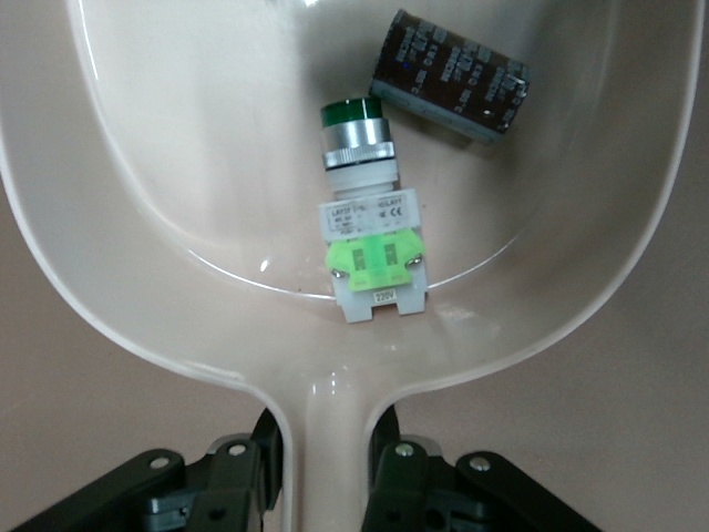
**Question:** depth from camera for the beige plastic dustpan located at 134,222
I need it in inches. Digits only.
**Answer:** 7.4

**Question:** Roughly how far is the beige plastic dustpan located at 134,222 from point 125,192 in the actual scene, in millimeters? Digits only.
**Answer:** 15

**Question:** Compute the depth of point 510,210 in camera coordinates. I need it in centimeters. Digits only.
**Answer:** 19.7

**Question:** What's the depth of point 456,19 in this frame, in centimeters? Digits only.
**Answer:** 18.5

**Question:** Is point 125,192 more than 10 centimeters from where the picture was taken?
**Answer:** yep

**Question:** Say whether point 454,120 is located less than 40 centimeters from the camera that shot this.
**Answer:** yep

